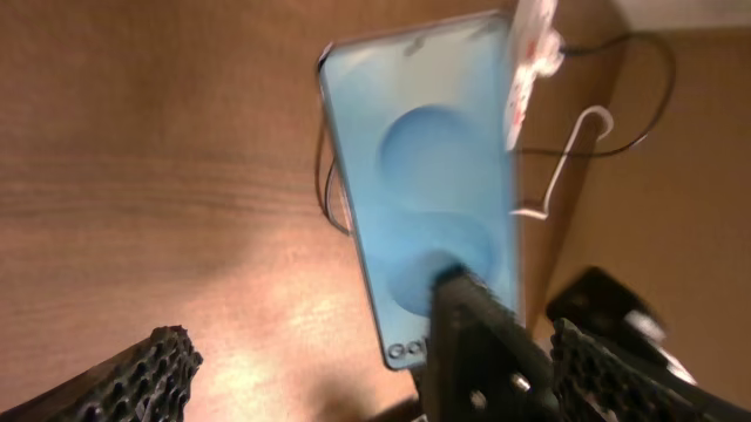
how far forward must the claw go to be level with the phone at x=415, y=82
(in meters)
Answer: 0.068 m.
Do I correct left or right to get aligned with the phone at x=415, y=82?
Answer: Right.
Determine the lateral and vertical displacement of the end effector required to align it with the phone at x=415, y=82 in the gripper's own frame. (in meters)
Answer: 0.015 m to the right, 0.054 m up.
